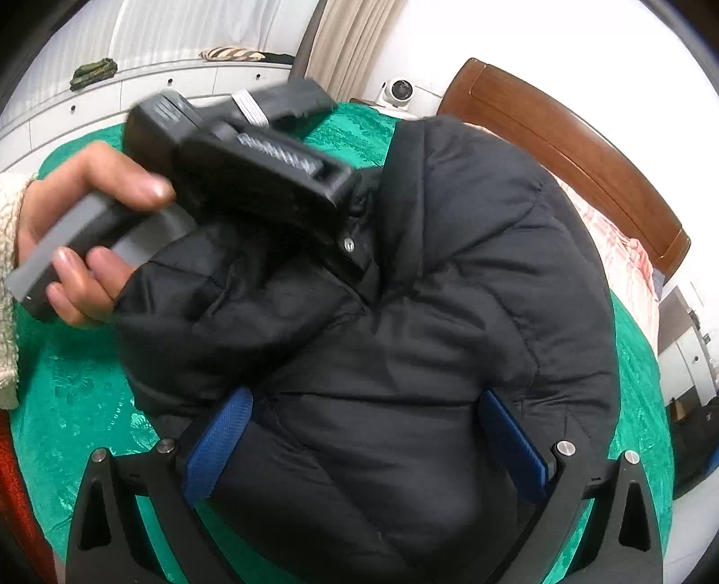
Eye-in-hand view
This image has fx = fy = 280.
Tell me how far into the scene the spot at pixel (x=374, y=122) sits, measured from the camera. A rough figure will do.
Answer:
Around 0.8 meters.
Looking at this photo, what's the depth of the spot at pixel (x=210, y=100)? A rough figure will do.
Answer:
Around 1.3 meters.
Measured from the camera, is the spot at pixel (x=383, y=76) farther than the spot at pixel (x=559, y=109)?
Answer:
Yes.
